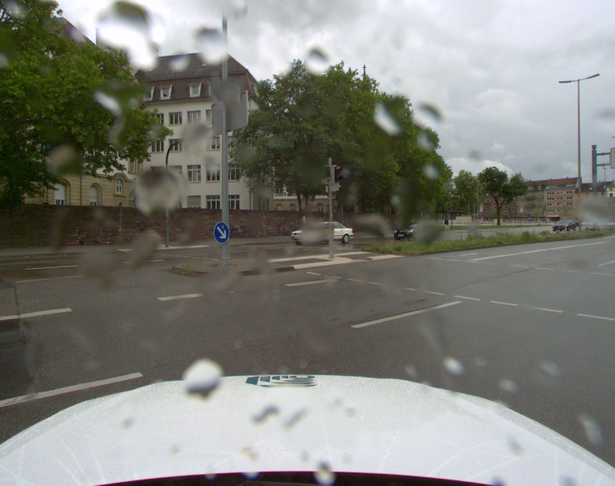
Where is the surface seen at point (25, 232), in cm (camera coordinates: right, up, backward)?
(-1513, 53, -2141)

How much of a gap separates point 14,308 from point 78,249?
52.8 feet

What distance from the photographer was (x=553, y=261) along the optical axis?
49.3 feet

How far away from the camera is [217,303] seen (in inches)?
280

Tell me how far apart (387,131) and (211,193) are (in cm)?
2068

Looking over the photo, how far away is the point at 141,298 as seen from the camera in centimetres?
723

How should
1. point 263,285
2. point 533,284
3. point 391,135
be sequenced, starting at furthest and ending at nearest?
point 391,135
point 533,284
point 263,285

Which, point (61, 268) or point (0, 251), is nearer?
point (61, 268)

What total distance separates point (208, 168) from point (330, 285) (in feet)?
133

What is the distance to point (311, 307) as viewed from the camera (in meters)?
6.99

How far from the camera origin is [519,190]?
3059 inches

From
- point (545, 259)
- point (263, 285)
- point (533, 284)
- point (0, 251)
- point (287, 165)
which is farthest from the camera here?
point (287, 165)

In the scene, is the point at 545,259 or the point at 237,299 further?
the point at 545,259

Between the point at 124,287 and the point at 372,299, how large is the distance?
4.80m

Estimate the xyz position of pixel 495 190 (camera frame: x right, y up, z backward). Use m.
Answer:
(34.31, 9.84, -80.51)

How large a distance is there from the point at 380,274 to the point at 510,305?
3.82 m

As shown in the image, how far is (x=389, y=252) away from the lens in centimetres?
1671

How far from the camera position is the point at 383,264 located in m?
13.7

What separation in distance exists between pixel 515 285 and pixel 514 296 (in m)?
1.40

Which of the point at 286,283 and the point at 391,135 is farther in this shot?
the point at 391,135

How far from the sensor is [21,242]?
70.0 ft

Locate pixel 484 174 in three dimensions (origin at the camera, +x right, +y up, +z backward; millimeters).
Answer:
(32296, 12693, -79917)

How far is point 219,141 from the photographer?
50783 mm
